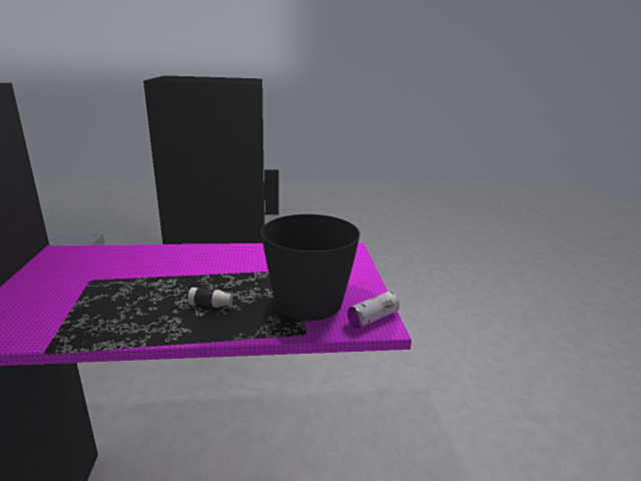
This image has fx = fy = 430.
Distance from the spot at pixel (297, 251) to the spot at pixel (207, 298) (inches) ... 11.3
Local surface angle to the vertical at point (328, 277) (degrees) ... 9
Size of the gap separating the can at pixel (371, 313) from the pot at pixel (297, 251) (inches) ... 1.4
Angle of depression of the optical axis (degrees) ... 23
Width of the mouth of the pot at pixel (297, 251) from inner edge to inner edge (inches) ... 9.3
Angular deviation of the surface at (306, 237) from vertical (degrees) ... 9
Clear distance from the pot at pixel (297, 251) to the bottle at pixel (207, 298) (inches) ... 3.9
